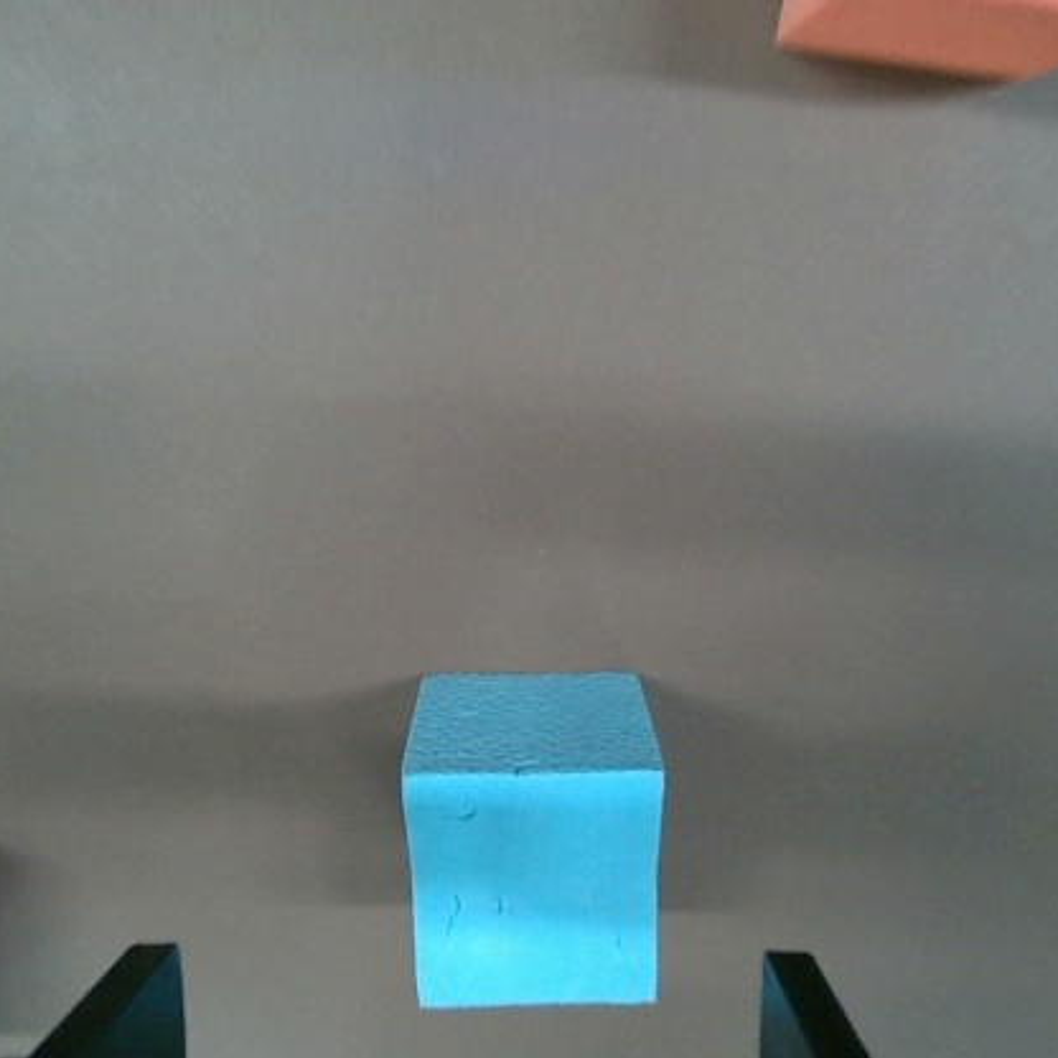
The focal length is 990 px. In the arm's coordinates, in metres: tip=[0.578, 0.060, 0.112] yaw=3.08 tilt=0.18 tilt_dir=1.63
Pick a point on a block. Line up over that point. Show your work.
Block: at (532, 838)
Going straight down, the gripper lands at: (488, 811)
Gap right in the image ≈ 0.010 m
Gap up in the image ≈ -0.007 m
Image right, in the arm's axes = (cos(yaw), sin(yaw)) = (cos(3.08), sin(3.08)) = (-0.998, 0.062)
Image up, in the arm's axes = (-sin(yaw), cos(yaw)) = (-0.062, -0.998)
Move = gap right * image right + gap up * image up = 0.010 * (-0.998, 0.062) + (-0.007) * (-0.062, -0.998) = (-0.010, 0.008) m
Goal = tip + move = (0.578, 0.060) + (-0.010, 0.008) = (0.568, 0.068) m
Length of the move = sqrt((-0.010)^2 + 0.008^2) = 0.013 m
Lined up before the move (within 0.02 m)? 0.013 < 0.02, so yes
